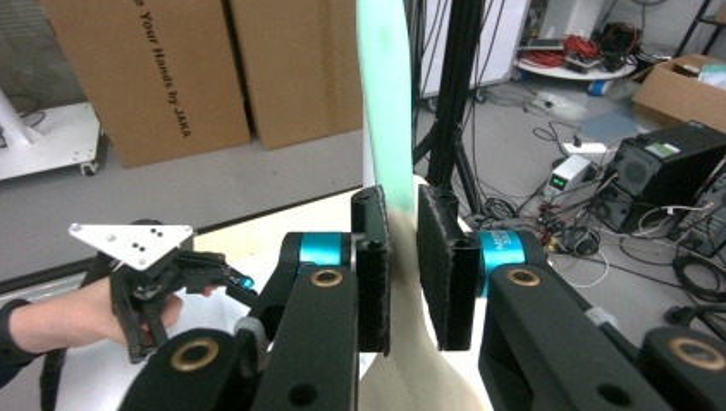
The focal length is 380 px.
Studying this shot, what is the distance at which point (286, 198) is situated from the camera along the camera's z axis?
1.646 metres

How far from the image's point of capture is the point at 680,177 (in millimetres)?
1353

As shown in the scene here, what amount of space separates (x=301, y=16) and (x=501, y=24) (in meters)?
1.280

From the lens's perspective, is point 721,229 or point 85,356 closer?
point 85,356

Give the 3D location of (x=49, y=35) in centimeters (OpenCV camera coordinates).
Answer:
(-158.5, -86.0, 187.1)

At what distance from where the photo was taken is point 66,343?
0.373 m

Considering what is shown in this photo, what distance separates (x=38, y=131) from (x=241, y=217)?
4.152 feet

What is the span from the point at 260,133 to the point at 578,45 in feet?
6.915

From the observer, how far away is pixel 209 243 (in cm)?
61.1

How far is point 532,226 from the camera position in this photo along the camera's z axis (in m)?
1.520

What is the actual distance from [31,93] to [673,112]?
349.4 centimetres

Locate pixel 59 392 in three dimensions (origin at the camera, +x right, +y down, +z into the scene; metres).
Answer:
(-0.341, 0.211, 0.418)

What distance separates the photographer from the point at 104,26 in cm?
138.2

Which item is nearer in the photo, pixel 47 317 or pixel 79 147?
pixel 47 317

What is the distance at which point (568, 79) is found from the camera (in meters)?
2.614

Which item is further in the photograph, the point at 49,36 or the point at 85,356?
the point at 49,36

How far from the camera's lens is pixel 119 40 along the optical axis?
56.17 inches
